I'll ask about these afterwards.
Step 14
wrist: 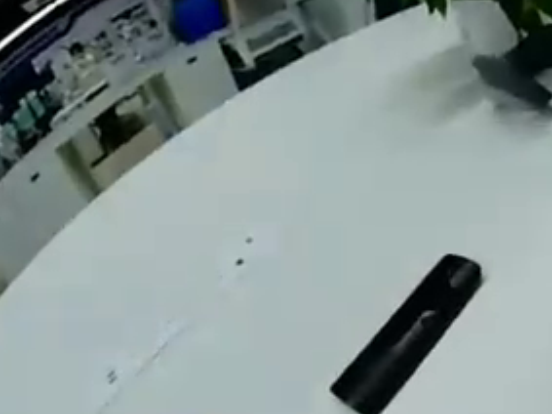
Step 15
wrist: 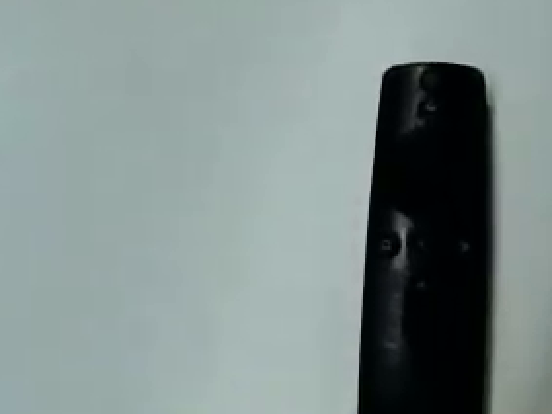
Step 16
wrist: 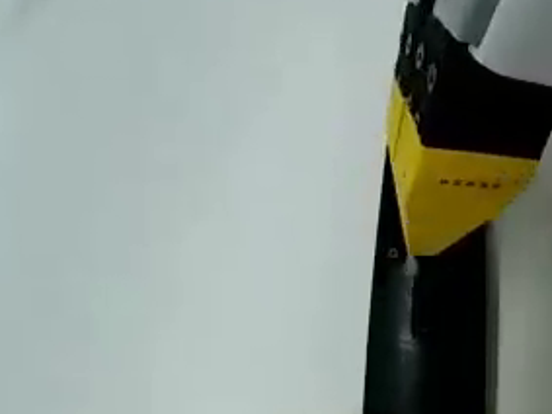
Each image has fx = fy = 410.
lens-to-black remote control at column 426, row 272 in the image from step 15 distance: 0.110 metres
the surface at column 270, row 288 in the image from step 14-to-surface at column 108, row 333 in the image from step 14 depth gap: 0.077 metres
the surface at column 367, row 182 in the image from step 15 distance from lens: 0.145 metres
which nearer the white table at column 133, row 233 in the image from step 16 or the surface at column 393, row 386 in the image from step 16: The surface at column 393, row 386 in the image from step 16
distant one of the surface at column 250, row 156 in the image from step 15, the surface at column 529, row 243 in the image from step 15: The surface at column 250, row 156 in the image from step 15
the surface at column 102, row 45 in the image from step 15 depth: 0.244 metres
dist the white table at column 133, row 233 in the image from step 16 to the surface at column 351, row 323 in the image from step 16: 0.109 metres
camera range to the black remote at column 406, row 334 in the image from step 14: 0.277 metres
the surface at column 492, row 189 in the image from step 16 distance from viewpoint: 0.082 metres
